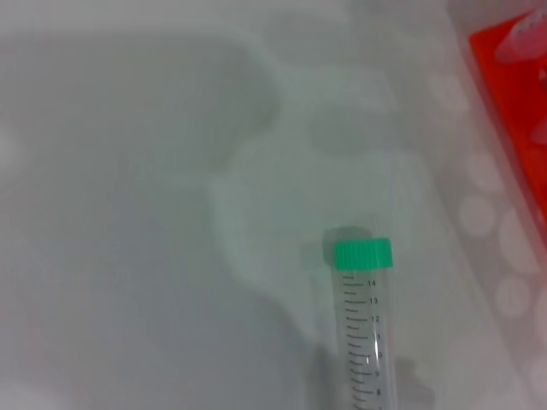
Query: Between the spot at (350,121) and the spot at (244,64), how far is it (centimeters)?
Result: roughly 4.8 cm
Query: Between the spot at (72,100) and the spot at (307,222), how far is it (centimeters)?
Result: roughly 9.7 cm
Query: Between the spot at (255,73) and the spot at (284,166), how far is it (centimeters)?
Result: roughly 3.8 cm
